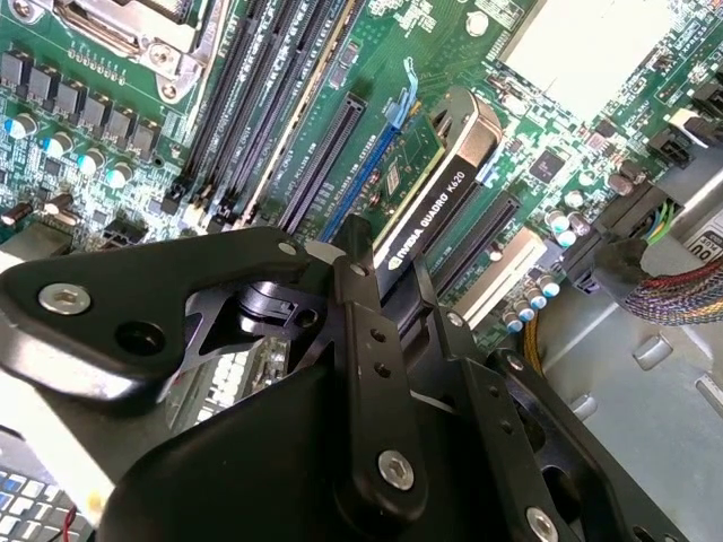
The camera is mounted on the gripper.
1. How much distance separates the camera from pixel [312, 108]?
0.184 m
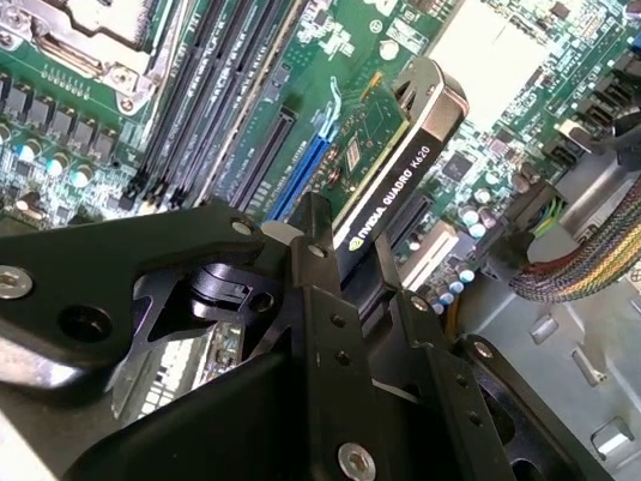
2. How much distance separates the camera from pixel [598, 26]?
0.209 m
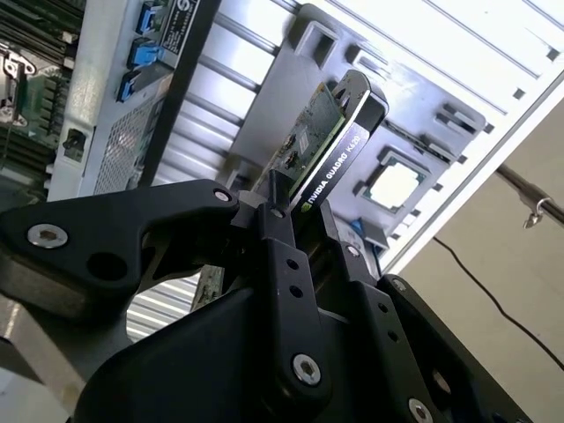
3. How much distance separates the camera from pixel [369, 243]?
0.394 m
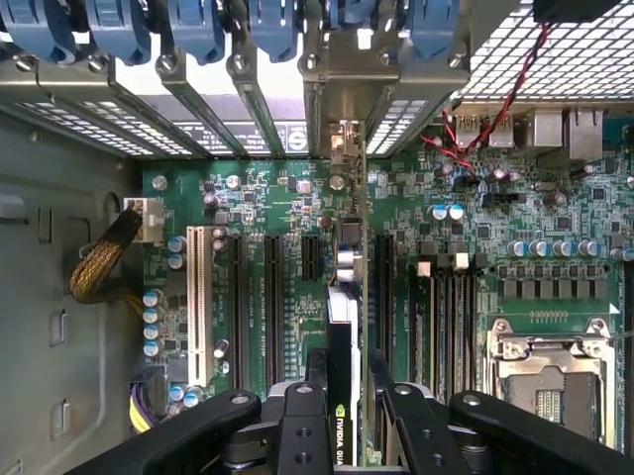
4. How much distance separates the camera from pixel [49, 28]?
0.095 m
